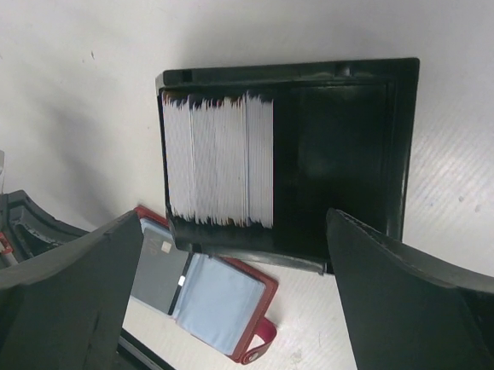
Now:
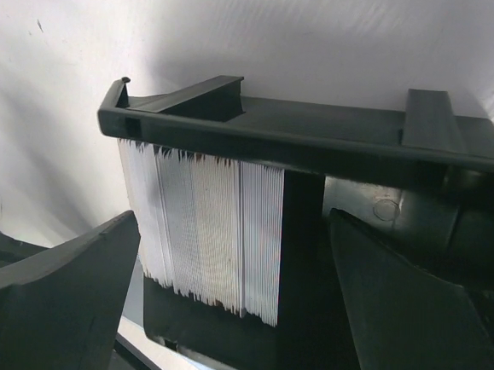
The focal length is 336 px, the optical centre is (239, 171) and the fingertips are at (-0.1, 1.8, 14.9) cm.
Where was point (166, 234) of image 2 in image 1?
[193, 174]
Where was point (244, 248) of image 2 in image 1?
[249, 166]
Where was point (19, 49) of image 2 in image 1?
[72, 73]
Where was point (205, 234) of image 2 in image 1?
[221, 163]
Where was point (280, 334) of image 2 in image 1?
[275, 233]
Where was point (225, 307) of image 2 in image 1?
[235, 222]
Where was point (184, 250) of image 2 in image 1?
[205, 182]
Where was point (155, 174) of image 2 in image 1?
[189, 126]
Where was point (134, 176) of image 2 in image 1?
[172, 131]
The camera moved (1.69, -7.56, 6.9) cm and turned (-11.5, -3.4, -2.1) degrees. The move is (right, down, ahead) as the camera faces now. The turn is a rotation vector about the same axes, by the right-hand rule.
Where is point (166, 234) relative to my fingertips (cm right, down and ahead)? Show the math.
In image 1: (193, 174)
Lens distortion: small
With the camera's turn undone = (193, 174) rotated by (11.5, 3.4, 2.1) degrees = (214, 105)
Parallax in y = 105 - 234 = -129 px
Pixels from centre = 105 - 171 = -66 px
Depth = (focal length * move down - pixels from centre * move ahead) / parallax = (336 * (-7.56) - (-66) * 6.9) / (-129) = (-2540.16 - (-455.4)) / (-129) = -2084.76 / (-129) = 16.2 cm
Right of the camera = (x - centre x) * depth / focal length = (166 - 239) * 16.2 / 336 = -3.5 cm
Down from the camera = (y - centre y) * depth / focal length = (234 - 171) * 16.2 / 336 = 3.0 cm
From the fingertips = (right, down, depth) - fingertips = (-3.5, 3.0, 16.2) - (-0.1, 1.8, 14.9) = (-3.4, 1.2, 1.3) cm
Between the fingers? maybe
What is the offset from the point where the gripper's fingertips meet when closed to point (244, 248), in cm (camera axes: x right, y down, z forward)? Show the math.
In image 1: (249, 166)
Lens distortion: small
With the camera's turn undone = (249, 166) rotated by (11.5, 3.4, 2.1) degrees = (271, 98)
Parallax in y = 98 - 248 = -150 px
Pixels from centre = 98 - 171 = -73 px
Depth = (focal length * move down - pixels from centre * move ahead) / parallax = (336 * (-7.56) - (-73) * 6.9) / (-150) = (-2540.16 - (-503.7)) / (-150) = -2036.46 / (-150) = 13.6 cm
Right of the camera = (x - centre x) * depth / focal length = (244 - 239) * 13.6 / 336 = 0.2 cm
Down from the camera = (y - centre y) * depth / focal length = (248 - 171) * 13.6 / 336 = 3.1 cm
From the fingertips = (right, down, depth) - fingertips = (0.2, 3.1, 13.6) - (-0.1, 1.8, 14.9) = (0.3, 1.3, -1.3) cm
Between the fingers? yes
